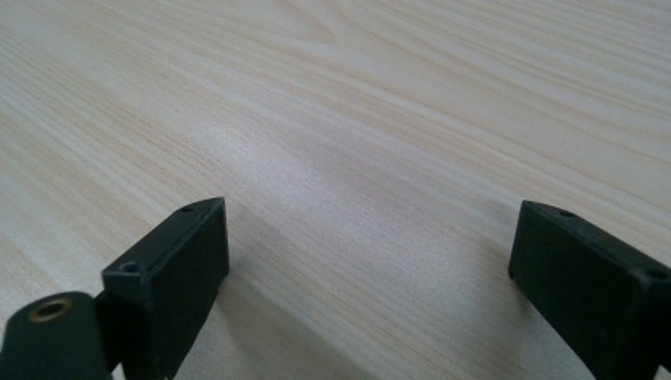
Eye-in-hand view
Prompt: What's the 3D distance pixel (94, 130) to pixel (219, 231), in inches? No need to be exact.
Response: 3in

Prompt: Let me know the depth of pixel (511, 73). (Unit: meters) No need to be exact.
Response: 0.14m

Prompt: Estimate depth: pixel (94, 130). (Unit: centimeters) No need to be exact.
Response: 13cm

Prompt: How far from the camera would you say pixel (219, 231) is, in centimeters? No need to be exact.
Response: 8cm

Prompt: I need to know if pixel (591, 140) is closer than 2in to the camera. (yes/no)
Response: No

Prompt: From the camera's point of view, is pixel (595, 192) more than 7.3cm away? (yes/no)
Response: Yes

